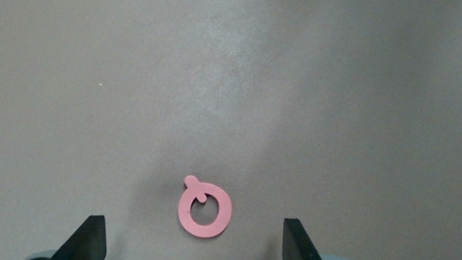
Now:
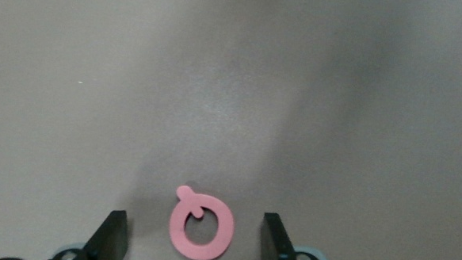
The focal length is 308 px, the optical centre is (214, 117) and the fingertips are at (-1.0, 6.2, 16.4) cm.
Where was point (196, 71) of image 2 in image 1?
[203, 78]
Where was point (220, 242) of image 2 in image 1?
[220, 223]
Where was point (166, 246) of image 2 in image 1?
[173, 226]
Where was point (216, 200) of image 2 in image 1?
[217, 188]
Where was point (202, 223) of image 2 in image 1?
[205, 207]
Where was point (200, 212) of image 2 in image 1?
[203, 197]
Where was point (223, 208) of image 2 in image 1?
[223, 195]
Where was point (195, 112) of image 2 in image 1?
[200, 113]
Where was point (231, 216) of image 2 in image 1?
[229, 201]
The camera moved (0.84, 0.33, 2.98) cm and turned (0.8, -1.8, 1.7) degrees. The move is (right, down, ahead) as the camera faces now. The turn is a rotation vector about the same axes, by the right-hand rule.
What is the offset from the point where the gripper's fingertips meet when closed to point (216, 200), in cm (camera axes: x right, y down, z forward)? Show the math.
Same point in image 1: (217, 188)
Lens distortion: small
Without the rotation = (217, 188) rotated by (-0.8, 1.8, -1.7) degrees = (229, 192)
Parallax in x = 229 - 216 = 13 px
Pixels from centre = 229 - 214 = 15 px
Depth = (focal length · move right - pixels from centre · move ahead) / parallax = (308 · 0.84 - 15 · 2.98) / 13 = (258.72 - 44.7) / 13 = 214.02 / 13 = 16.5 cm
Right of the camera = (x - centre x) · depth / focal length = (216 - 214) · 16.5 / 308 = 0.1 cm
Down from the camera = (y - centre y) · depth / focal length = (200 - 117) · 16.5 / 308 = 4.4 cm
Offset = (right, down, depth) - fingertips = (0.1, 4.4, 16.5) - (-1.0, 6.2, 16.4) = (1.1, -1.8, 0.1) cm
Is that point where the fingertips would close? maybe
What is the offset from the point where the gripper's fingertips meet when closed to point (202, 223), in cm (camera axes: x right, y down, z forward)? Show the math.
Same point in image 1: (205, 207)
Lens distortion: small
Without the rotation = (205, 207) rotated by (-0.8, 1.8, -1.7) degrees = (217, 212)
Parallax in x = 217 - 202 = 15 px
Pixels from centre = 217 - 214 = 3 px
Depth = (focal length · move right - pixels from centre · move ahead) / parallax = (308 · 0.84 - 3 · 2.98) / 15 = (258.72 - 8.94) / 15 = 249.78 / 15 = 16.7 cm
Right of the camera = (x - centre x) · depth / focal length = (202 - 214) · 16.7 / 308 = -0.7 cm
Down from the camera = (y - centre y) · depth / focal length = (223 - 117) · 16.7 / 308 = 5.7 cm
Offset = (right, down, depth) - fingertips = (-0.7, 5.7, 16.7) - (-1.0, 6.2, 16.4) = (0.3, -0.5, 0.3) cm
Is that point where the fingertips would close? yes
